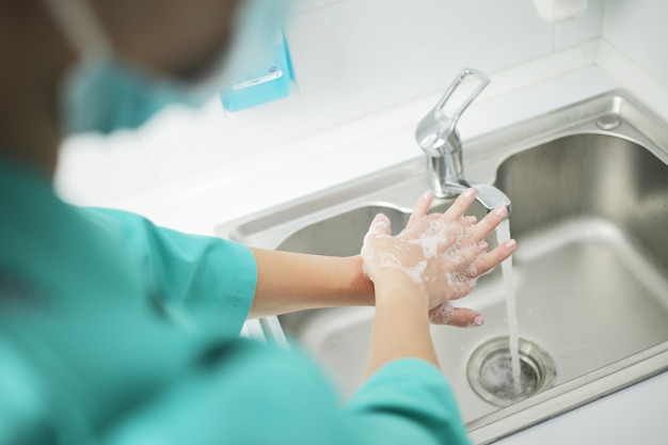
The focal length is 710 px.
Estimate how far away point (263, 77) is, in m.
1.086
